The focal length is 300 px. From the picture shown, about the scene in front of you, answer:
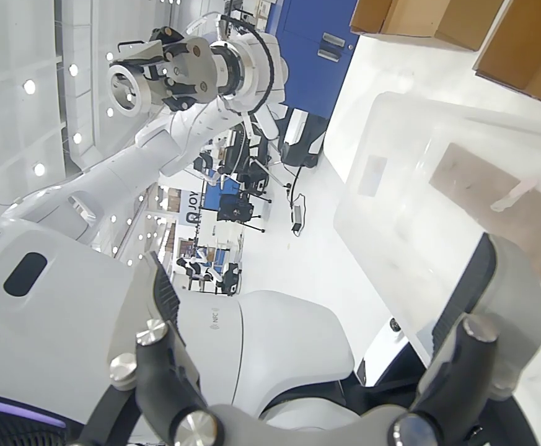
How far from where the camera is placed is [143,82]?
0.302 meters

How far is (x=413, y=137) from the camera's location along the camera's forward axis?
397 mm

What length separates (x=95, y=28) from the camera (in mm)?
4829

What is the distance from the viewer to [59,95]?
4.599 m

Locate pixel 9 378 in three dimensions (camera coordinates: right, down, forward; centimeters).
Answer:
(-25.0, 14.9, 28.6)

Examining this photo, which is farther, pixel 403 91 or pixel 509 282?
pixel 403 91

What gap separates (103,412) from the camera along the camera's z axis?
7.3 centimetres

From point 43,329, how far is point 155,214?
5183 millimetres

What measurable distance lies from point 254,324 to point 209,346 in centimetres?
7.5

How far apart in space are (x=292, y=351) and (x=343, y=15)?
1.447 m

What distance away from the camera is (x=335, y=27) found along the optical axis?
132.0cm

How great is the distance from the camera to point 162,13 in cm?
624.9

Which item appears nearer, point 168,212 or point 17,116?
point 17,116

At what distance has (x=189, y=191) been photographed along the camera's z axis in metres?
4.966

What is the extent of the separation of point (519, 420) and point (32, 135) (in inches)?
215.14

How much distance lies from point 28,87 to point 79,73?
1.025 m

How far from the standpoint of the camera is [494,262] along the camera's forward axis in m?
0.076

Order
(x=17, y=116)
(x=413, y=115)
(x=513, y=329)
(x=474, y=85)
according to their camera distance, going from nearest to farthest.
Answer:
(x=513, y=329) → (x=474, y=85) → (x=413, y=115) → (x=17, y=116)

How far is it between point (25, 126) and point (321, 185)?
160.23 inches

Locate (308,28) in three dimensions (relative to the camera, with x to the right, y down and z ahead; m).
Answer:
(0.180, -0.854, 1.300)

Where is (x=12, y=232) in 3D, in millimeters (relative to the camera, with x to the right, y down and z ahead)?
(-306, 11, 368)

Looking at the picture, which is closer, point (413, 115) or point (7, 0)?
point (413, 115)

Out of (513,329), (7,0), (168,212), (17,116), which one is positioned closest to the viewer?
(513,329)
